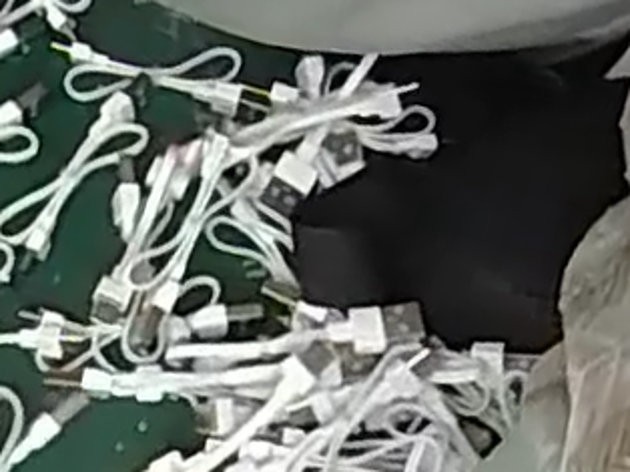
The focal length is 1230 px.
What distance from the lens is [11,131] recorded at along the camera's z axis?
415 mm

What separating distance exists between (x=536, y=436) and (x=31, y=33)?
248 millimetres

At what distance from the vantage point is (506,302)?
1.301 ft

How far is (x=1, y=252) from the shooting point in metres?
0.398

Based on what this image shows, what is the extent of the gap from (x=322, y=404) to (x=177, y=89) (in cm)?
12.8

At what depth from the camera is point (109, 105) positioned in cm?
42.5

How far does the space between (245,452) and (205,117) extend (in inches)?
5.09

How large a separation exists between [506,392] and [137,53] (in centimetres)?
18.5

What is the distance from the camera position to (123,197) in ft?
1.358

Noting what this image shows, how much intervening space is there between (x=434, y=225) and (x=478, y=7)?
12.0 centimetres

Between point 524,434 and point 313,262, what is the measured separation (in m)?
0.117

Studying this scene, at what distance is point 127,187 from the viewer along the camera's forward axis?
0.414 meters

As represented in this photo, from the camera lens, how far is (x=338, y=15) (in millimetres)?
329

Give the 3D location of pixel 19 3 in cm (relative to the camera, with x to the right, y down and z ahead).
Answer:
(-10.9, -8.6, 44.1)

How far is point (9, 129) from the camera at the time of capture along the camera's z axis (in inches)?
16.34

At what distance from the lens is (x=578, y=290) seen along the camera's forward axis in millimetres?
291

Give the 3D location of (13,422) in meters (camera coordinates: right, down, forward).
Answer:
(-0.094, 0.058, 0.380)

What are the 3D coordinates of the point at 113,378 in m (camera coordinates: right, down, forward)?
(-0.064, 0.045, 0.386)
